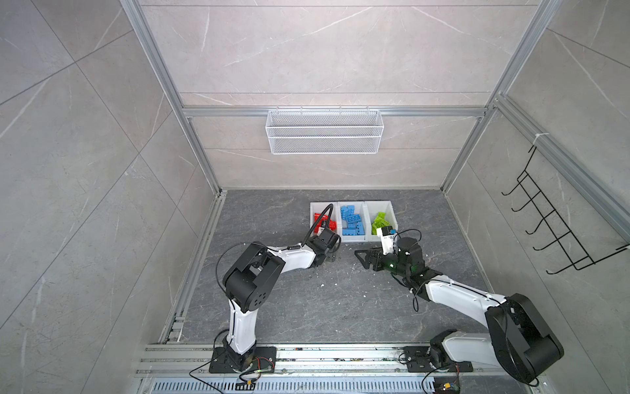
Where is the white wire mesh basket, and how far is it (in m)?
(340, 126), 0.939 m
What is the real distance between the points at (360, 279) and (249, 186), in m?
0.742
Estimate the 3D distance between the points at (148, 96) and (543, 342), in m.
1.204
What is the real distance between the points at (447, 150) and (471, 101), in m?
0.225
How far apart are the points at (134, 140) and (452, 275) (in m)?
1.196
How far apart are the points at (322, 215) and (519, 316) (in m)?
0.521
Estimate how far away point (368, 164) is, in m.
1.164
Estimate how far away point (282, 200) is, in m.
1.189
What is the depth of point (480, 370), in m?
0.737
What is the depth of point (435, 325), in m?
0.821
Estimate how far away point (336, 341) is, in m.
0.789
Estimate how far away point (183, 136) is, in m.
0.986
